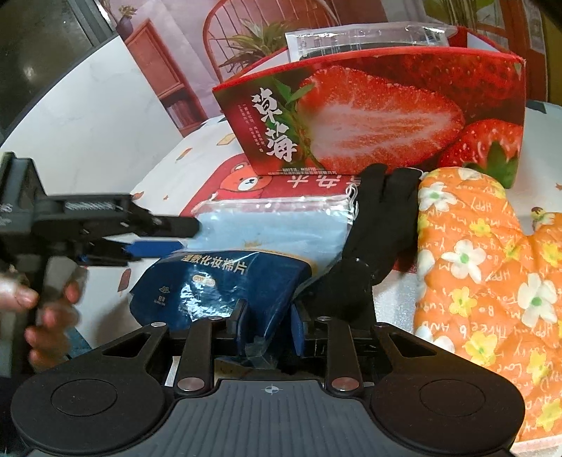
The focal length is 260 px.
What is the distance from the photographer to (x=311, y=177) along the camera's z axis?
0.289 meters

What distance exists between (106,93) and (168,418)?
1300 millimetres

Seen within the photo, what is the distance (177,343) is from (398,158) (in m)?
0.234

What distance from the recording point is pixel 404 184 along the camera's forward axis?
0.187 m

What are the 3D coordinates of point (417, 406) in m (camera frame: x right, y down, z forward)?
(0.033, 0.036, 0.044)

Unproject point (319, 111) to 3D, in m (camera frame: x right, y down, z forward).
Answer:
(0.047, -0.125, 0.218)

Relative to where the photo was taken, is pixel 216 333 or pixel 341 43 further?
pixel 341 43

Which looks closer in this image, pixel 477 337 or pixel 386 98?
pixel 477 337

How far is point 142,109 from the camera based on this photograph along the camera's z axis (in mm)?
988

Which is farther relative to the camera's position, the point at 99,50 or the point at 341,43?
the point at 99,50

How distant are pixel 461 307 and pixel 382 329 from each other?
8.2 centimetres

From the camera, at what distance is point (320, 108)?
0.215 meters

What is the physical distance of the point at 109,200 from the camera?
149 mm

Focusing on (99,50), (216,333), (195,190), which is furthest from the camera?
(99,50)

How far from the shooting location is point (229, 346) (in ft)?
0.291

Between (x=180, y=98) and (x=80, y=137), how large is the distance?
522mm

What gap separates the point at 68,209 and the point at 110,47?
1.214 metres

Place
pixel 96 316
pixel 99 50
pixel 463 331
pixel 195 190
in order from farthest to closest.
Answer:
pixel 99 50 → pixel 195 190 → pixel 96 316 → pixel 463 331

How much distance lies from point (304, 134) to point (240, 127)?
7.7 cm

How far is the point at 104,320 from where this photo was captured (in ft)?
0.887

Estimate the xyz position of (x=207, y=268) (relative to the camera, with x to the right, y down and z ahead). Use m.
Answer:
(-0.037, 0.013, 0.154)

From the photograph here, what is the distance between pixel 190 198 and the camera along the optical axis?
0.375 m

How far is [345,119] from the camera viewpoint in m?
0.212
